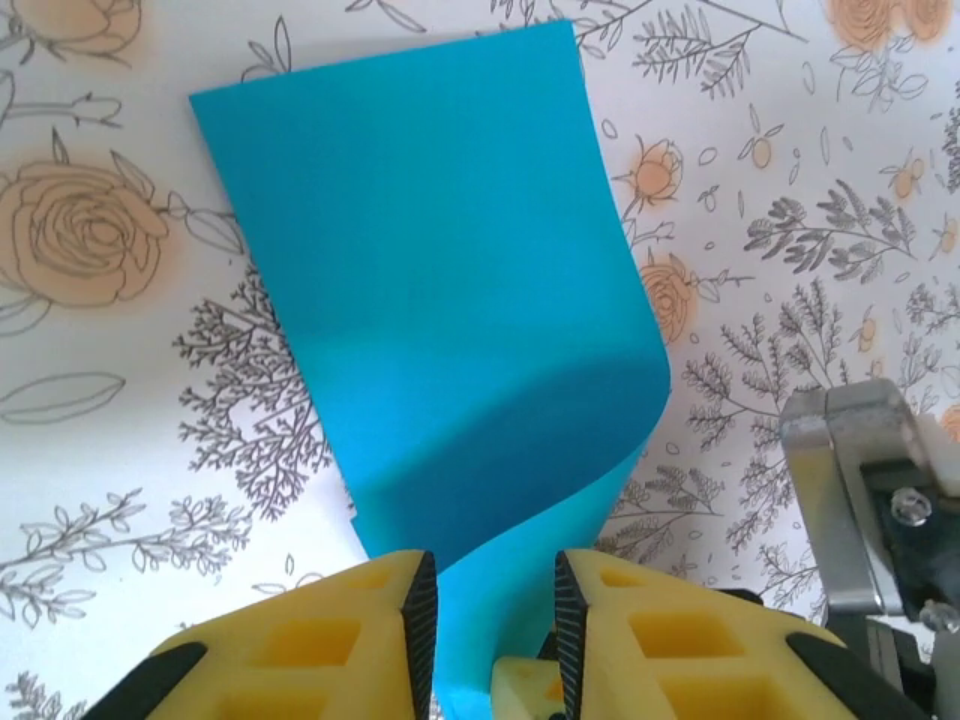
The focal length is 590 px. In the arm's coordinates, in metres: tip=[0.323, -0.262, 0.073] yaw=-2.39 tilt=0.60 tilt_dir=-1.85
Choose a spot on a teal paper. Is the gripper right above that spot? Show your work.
Teal paper: at (422, 198)
Going straight down, the gripper lands at: (376, 473)
Error right in the image ≈ 0.013 m
Error up in the image ≈ 0.065 m
Image right, in the arm's axes = (cos(yaw), sin(yaw)) = (cos(-2.39), sin(-2.39)) = (-0.731, -0.683)
Image up, in the arm's axes = (-sin(yaw), cos(yaw)) = (0.683, -0.731)
Move = error right × image right + error up × image up = 0.013 × (-0.731, -0.683) + 0.065 × (0.683, -0.731) = (0.035, -0.056) m
Goal = tip + move = (0.323, -0.262) + (0.035, -0.056) = (0.358, -0.318) m
Distance to move = √(0.035² + (-0.056)²) = 0.066 m
Lined up (within 0.02 m)? 0.066 ≥ 0.02, so no
